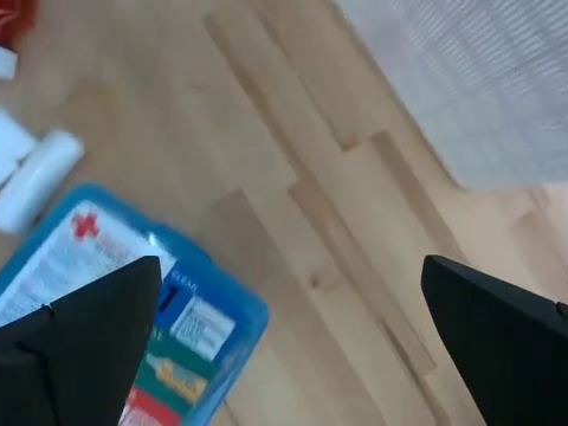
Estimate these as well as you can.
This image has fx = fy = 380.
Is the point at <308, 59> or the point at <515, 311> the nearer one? The point at <515, 311>.
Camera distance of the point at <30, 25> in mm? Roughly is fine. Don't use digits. Two hundred seventy-eight millimetres.
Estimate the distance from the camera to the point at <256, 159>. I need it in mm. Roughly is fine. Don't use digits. Three hundred one millimetres.
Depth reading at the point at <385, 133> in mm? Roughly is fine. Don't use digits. Three hundred twenty-six millimetres.
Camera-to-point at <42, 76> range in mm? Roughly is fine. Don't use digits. Two hundred seventy-six millimetres.
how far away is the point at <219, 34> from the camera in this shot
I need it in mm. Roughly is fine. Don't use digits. Three hundred seven millimetres.
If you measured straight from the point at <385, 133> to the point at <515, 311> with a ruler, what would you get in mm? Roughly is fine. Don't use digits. Two hundred sixty-seven millimetres.
